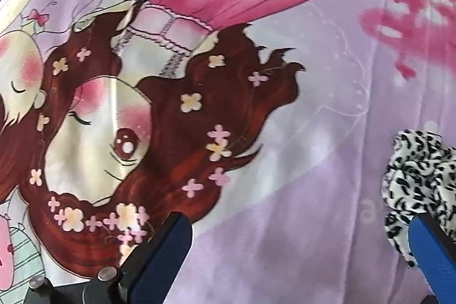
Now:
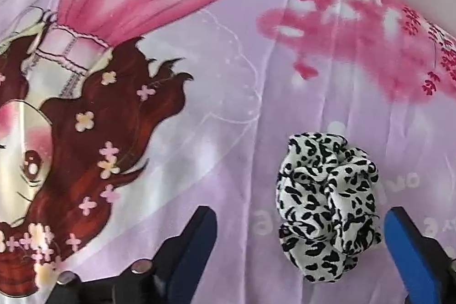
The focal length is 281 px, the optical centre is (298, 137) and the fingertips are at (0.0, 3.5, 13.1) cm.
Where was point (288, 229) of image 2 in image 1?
[394, 218]
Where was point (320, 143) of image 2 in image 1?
[426, 140]
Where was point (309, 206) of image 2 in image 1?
[417, 197]
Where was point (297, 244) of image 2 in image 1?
[401, 232]
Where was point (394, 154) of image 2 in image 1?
out of view
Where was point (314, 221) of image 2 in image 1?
[424, 211]
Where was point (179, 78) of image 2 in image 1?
[291, 67]
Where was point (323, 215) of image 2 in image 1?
[430, 206]
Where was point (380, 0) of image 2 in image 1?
out of view
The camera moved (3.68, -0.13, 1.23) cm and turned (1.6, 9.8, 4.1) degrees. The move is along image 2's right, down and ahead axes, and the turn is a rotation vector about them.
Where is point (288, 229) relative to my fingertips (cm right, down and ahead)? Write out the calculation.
In image 1: (394, 218)
Lens distortion: too large to triangulate
Depth ≈ 14.1 cm
Right of the camera ≈ -0.5 cm
Down from the camera ≈ 4.8 cm
From the fingertips = (right, down, depth) - fingertips = (-0.5, 4.8, 14.1) - (0.0, 3.5, 13.1) = (-0.5, 1.3, 1.0) cm
Would closing now pinch that exact spot? maybe
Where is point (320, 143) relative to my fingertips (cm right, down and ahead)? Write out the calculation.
In image 1: (426, 140)
Lens distortion: too large to triangulate
Depth ≈ 15.1 cm
Right of the camera = (x - centre x) * depth / focal length = (320 - 298) * 15.1 / 281 = 1.2 cm
Down from the camera = (y - centre y) * depth / focal length = (143 - 137) * 15.1 / 281 = 0.3 cm
From the fingertips = (right, down, depth) - fingertips = (1.2, 0.3, 15.1) - (0.0, 3.5, 13.1) = (1.2, -3.2, 2.0) cm
Would closing now pinch that exact spot? no
